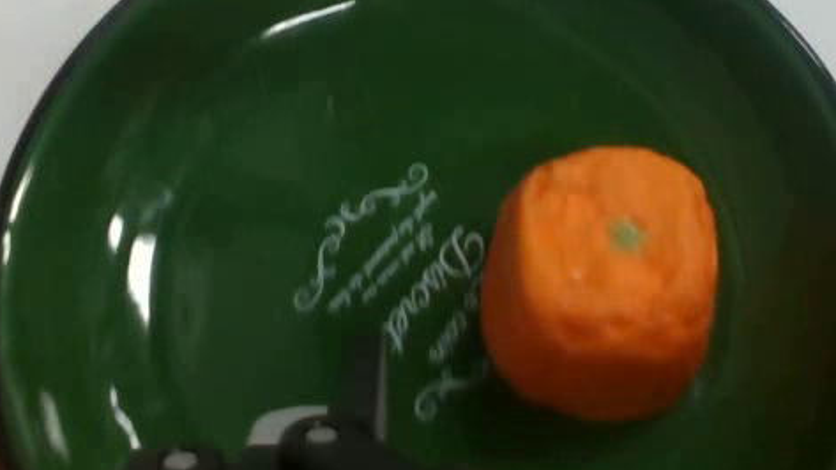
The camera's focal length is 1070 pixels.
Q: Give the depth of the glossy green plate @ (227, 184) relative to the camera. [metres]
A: 0.297 metres.
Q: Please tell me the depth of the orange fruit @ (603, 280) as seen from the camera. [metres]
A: 0.235 metres.
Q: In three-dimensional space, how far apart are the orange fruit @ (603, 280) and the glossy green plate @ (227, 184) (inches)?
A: 4.5 inches.
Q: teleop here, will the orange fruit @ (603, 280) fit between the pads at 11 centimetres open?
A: Yes.
